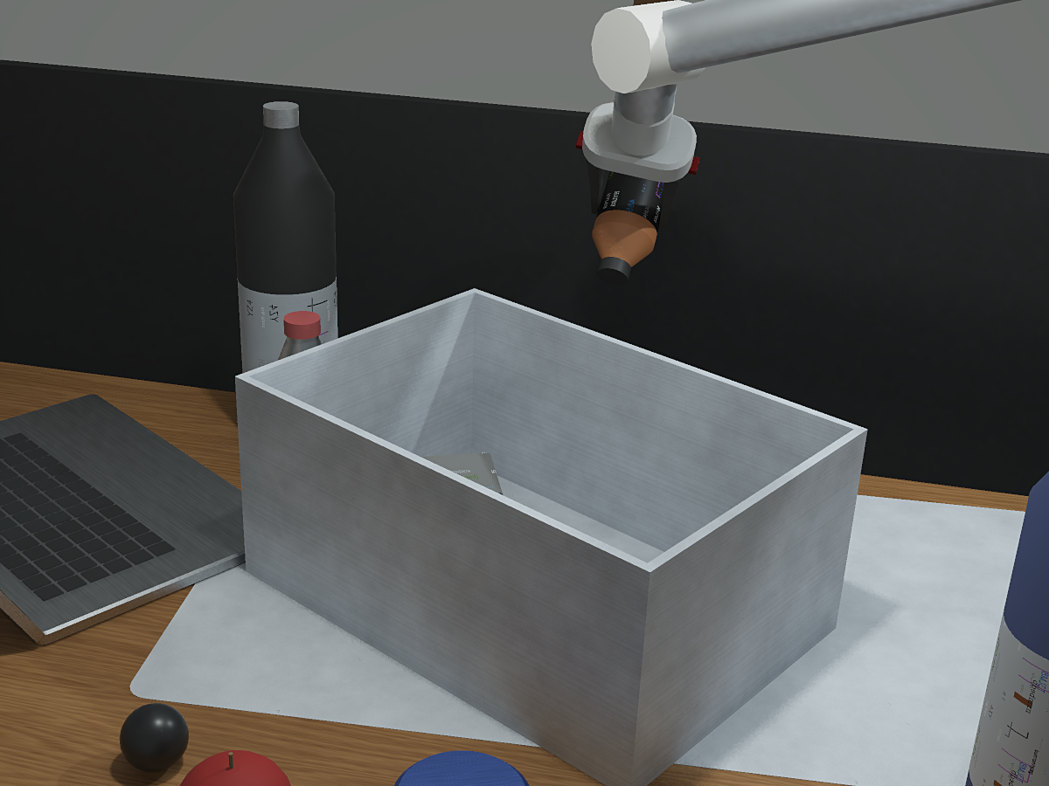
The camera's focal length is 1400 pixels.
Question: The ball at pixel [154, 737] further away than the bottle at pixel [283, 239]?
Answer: No.

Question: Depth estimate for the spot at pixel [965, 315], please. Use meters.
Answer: Looks like 1.442 metres.

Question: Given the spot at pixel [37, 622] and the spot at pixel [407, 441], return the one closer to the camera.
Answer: That would be the spot at pixel [37, 622].

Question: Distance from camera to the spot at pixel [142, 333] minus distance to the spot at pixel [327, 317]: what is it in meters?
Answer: 0.406 metres more distance.

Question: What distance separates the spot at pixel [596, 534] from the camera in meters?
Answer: I'd say 1.172 metres.

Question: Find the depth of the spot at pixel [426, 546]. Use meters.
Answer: Maybe 0.945 metres.

